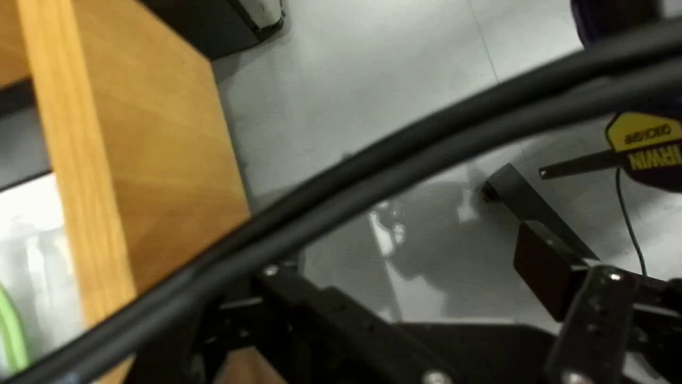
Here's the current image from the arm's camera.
From where this photo was taken, how far away is the point at 340,264, in cm? Tell me briefly.
98 centimetres from the camera.

Assess if the point at 164,356 is at a larger distance from the camera than the point at 658,160.
nope

Which is further off, the point at 555,153 or the point at 592,271? Tell me briefly.
Probably the point at 555,153.

How much distance separates the camera from the point at 412,65, in cm? Tell me briefly.
Roughly 99 centimetres.

What's the range from the camera to the point at 519,309, in cm? Tell me briefly.
Estimated at 91 centimetres.

